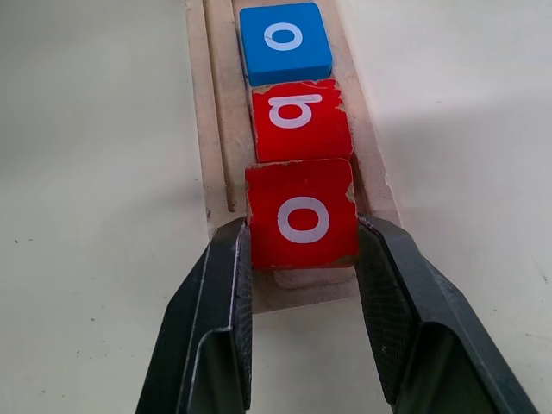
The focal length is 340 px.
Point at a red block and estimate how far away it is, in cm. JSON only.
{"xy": [302, 213], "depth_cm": 9.6}
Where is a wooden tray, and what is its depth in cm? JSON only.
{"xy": [221, 88], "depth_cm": 12.9}
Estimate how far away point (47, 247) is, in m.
0.114
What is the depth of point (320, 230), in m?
0.094
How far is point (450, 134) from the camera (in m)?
0.126
